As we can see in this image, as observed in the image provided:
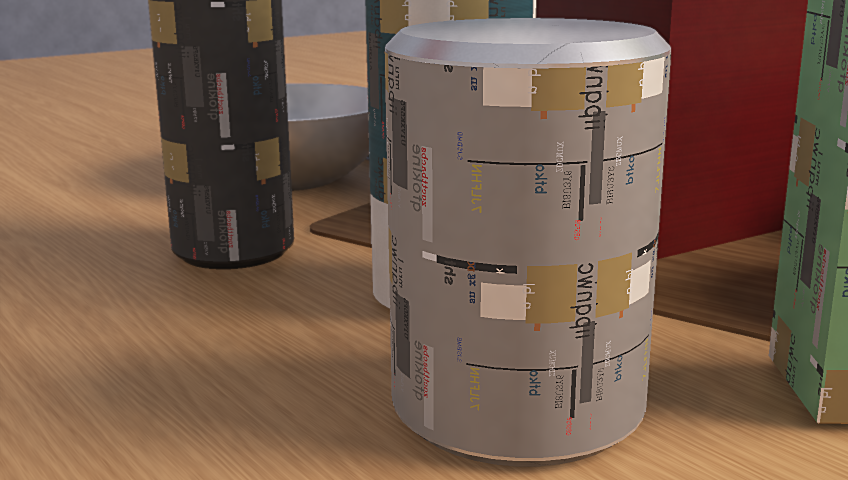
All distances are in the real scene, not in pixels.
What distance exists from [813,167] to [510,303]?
0.103 metres

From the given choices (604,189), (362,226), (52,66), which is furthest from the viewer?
(52,66)

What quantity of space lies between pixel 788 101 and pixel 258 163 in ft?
0.757

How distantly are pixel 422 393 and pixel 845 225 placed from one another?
119 mm

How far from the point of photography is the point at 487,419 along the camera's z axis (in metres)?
0.247

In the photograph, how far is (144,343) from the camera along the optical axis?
0.332 meters

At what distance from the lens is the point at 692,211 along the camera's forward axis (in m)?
0.409

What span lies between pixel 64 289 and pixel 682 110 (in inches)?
10.15

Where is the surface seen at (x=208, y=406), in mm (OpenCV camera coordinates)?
(-64, 50, 288)

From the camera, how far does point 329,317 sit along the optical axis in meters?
0.353

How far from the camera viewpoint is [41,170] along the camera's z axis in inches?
22.58

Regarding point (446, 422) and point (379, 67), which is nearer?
point (446, 422)

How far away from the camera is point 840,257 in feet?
0.836

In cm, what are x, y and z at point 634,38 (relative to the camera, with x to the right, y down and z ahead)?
(5.0, -4.8, 23.0)

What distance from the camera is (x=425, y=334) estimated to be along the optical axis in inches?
9.87

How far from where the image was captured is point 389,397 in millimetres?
292

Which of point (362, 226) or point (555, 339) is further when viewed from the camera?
point (362, 226)
